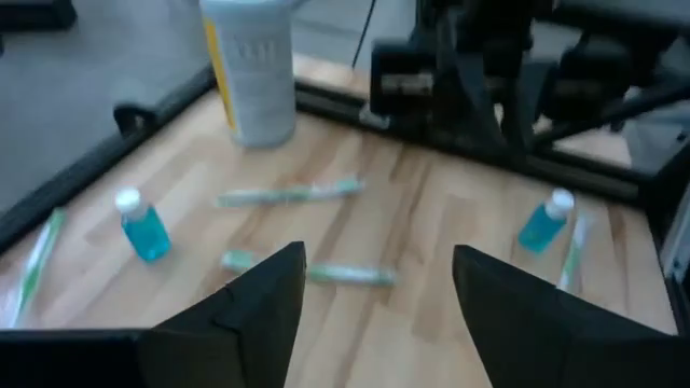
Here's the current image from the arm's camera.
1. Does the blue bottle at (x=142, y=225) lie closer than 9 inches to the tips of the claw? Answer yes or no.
no
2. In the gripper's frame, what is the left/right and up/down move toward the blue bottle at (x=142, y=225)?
left: 8.8 inches, down: 3.7 inches
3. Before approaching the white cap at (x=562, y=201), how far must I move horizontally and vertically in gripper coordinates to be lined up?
right: 8.8 inches, down: 3.0 inches
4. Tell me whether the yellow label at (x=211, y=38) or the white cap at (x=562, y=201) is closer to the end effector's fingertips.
white cap
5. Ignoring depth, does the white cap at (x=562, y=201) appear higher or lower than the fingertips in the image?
higher
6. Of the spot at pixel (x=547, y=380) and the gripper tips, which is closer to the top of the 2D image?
the gripper tips
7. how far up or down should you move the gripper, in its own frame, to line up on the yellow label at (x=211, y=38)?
up: 3.7 inches
